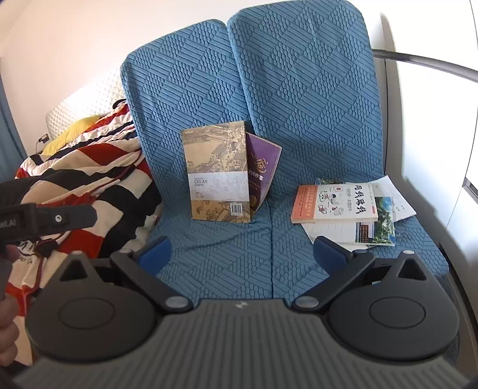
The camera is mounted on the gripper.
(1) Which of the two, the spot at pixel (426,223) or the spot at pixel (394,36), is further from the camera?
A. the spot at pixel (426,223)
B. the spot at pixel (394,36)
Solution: A. the spot at pixel (426,223)
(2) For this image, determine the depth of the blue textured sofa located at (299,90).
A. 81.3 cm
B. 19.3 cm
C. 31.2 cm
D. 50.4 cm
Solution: D. 50.4 cm
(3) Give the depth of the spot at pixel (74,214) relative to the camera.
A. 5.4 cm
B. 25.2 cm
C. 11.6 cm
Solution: C. 11.6 cm
